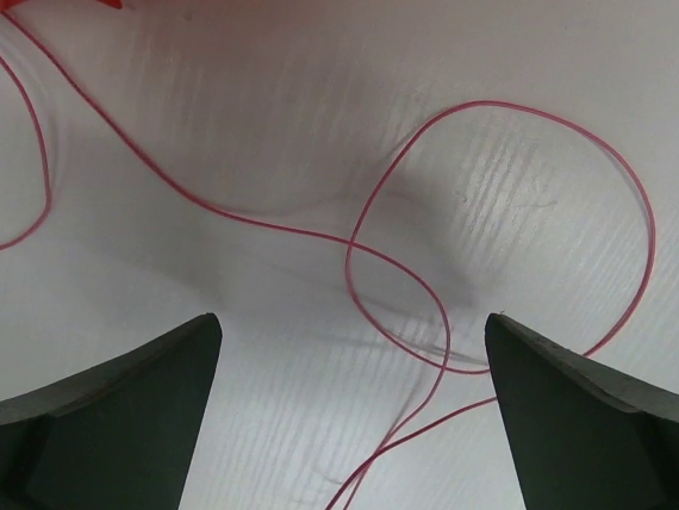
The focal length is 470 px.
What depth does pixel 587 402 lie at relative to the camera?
8.1 centimetres

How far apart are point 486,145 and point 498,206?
0.020 m

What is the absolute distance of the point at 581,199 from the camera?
0.482 feet

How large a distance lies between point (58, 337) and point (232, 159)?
8.7 cm

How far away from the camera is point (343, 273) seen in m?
0.154

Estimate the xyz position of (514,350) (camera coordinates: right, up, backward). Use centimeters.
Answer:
(4.6, -2.5, -12.1)

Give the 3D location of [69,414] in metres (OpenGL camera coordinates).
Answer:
(-0.043, -0.025, -0.074)

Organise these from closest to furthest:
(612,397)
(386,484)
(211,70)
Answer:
(612,397), (211,70), (386,484)

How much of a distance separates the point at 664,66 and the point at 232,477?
0.664 ft

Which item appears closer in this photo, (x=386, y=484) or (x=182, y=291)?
(x=182, y=291)

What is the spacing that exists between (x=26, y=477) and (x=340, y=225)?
4.06 inches

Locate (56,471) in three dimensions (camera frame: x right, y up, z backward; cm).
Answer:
(-4.3, -3.3, -7.0)

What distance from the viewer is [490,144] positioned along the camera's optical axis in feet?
0.464

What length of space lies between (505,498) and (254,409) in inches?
4.31

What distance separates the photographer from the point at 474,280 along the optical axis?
0.155 meters

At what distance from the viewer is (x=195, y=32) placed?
0.132 metres

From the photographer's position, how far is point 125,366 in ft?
0.326

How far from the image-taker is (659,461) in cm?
6.2

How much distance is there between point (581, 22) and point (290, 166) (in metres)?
0.093

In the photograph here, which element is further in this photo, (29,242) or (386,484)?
(386,484)

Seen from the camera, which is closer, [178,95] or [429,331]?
[178,95]

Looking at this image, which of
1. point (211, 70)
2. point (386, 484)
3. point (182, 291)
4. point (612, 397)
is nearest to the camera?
point (612, 397)

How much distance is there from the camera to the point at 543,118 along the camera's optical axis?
0.457 feet
